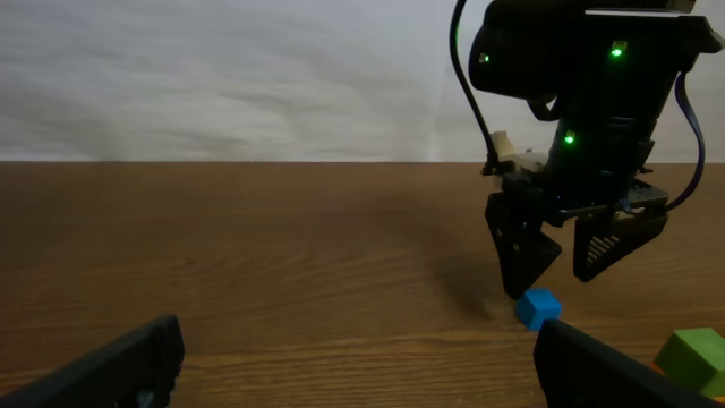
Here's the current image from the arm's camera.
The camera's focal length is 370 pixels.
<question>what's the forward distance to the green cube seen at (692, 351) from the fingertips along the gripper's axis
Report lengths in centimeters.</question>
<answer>11.9 centimeters along the approach axis.</answer>
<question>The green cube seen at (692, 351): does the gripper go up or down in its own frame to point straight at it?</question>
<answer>It's down in the gripper's frame.</answer>
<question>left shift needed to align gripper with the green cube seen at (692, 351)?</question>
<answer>no</answer>
